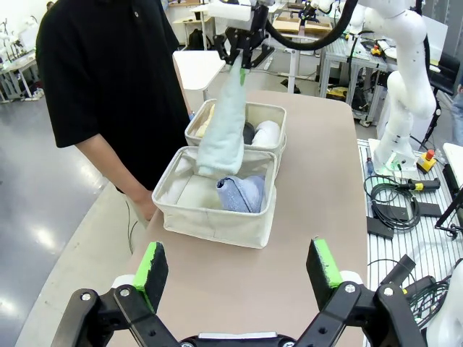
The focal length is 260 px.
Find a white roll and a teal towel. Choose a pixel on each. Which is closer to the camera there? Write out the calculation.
White roll: at (266, 133), depth ≈ 79.5 cm
Teal towel: at (223, 123), depth ≈ 50.1 cm
Compare the depths: 50.1 < 79.5
Closer: teal towel
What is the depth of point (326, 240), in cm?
64.1
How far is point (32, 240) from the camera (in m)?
1.652
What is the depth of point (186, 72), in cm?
142.3
